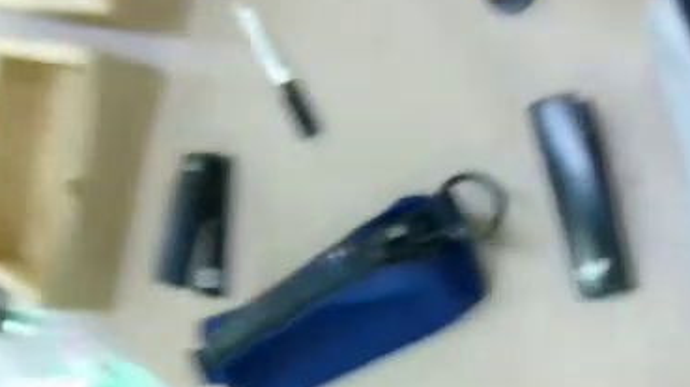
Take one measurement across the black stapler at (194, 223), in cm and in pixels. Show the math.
Real span ≈ 5.3 cm
Endpoints: (167, 222), (229, 225)
Span in pixels = √((229 − 167)² + (225 − 222)²) = 62 px
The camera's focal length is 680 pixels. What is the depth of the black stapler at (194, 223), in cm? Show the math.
Depth = focal length × real span / span in pixels = 680 × 5.3 / 62 = 58.1 cm
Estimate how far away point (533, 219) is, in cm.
40.0
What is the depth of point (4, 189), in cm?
73.9
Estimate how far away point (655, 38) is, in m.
0.344
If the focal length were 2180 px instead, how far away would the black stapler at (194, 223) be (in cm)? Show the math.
Depth = focal length × real span / span in pixels = 2180 × 5.3 / 62 = 186.4 cm
